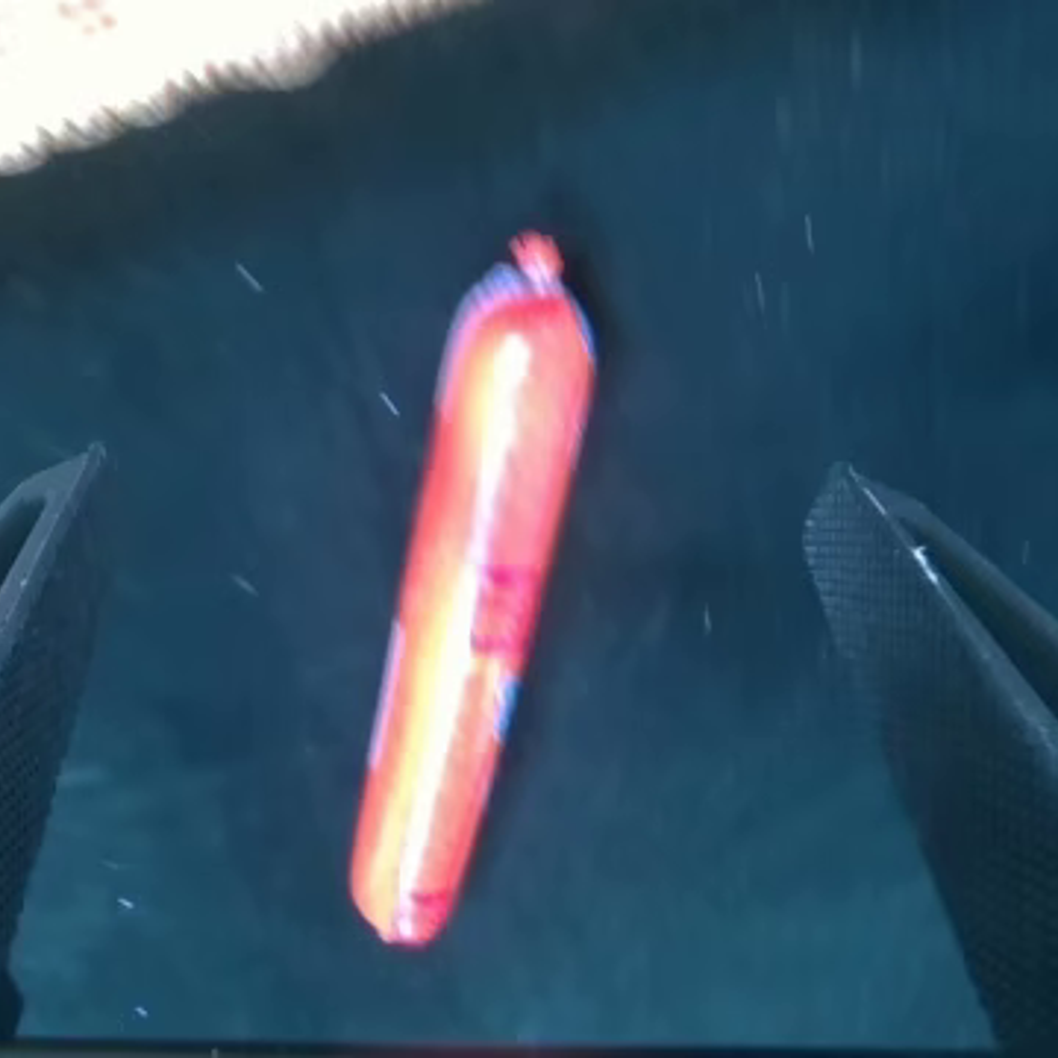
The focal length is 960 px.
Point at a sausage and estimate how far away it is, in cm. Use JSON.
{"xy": [477, 589], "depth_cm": 19.6}
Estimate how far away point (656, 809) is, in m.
0.25
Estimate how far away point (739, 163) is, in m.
0.18
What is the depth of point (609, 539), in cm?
21.7
